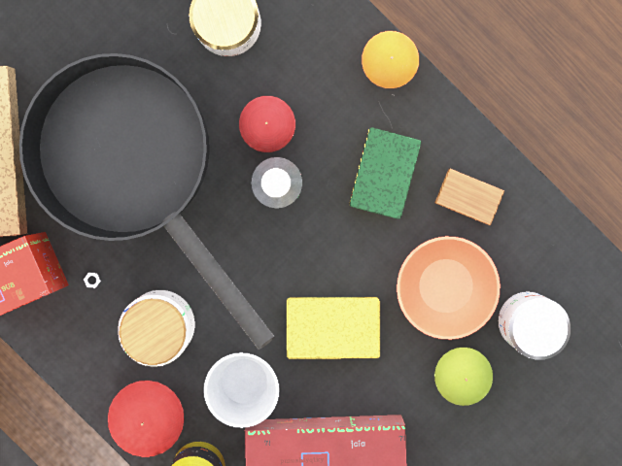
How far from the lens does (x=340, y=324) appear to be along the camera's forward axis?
2096 millimetres

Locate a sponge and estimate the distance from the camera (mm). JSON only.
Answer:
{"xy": [332, 327], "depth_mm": 2096}

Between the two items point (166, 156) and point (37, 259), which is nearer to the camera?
point (37, 259)

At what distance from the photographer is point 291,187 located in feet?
6.475

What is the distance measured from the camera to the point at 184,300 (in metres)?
2.109

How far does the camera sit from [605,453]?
6.979 ft

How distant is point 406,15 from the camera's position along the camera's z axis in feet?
9.972

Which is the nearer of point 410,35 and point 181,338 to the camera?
point 181,338

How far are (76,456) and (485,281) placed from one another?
116.0cm

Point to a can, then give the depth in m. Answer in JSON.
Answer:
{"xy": [535, 325], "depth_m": 2.001}

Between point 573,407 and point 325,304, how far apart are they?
0.307 m

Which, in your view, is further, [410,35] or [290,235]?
[410,35]

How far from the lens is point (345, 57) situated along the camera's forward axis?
2.114 metres

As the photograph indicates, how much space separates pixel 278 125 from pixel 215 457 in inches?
14.65

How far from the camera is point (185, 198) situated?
211.5cm

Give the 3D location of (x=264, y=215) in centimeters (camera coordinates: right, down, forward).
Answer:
(-5.2, -2.0, 211.9)

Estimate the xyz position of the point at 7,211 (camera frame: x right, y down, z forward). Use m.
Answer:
(-0.334, -0.024, 2.063)

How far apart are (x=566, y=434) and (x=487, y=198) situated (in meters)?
0.284

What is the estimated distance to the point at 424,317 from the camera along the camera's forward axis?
2106 mm
